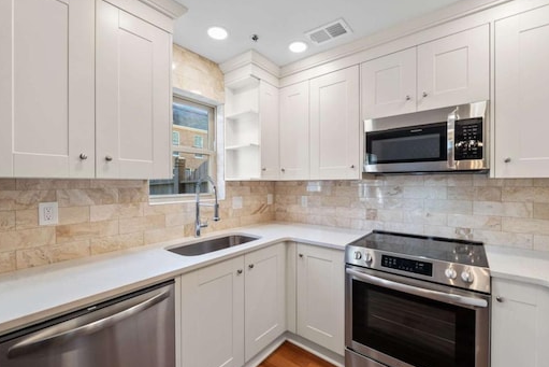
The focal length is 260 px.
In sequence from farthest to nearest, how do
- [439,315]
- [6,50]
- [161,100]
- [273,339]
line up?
[273,339] > [161,100] > [439,315] > [6,50]

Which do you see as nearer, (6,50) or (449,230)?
(6,50)

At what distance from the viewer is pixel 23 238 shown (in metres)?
1.44

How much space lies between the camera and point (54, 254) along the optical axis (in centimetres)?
153

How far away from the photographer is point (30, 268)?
1.44 m

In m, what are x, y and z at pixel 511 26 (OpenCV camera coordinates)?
(1.40, -0.92, 1.52)

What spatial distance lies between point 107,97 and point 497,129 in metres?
2.27

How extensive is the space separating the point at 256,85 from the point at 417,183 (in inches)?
66.3

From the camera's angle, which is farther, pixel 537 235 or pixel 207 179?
pixel 207 179

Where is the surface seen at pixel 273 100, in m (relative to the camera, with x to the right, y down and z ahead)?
(0.00, -0.81, 2.61)

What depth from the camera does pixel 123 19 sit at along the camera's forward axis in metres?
1.56

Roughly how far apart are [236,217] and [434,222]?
178cm

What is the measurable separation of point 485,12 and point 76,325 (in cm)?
270

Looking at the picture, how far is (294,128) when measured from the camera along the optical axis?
2556 millimetres

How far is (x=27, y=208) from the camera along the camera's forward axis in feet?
4.80

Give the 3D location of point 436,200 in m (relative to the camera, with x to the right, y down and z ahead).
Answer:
(1.29, 0.14, 2.00)

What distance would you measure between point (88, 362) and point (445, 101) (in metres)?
2.39

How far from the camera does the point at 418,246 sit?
5.70 feet

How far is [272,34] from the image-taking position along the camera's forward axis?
2105 mm

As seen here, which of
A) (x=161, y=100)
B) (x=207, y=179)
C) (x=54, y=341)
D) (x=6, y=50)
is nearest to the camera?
(x=54, y=341)

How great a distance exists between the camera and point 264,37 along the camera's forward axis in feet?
7.01

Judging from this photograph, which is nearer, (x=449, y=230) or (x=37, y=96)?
(x=37, y=96)

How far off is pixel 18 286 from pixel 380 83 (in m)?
2.47
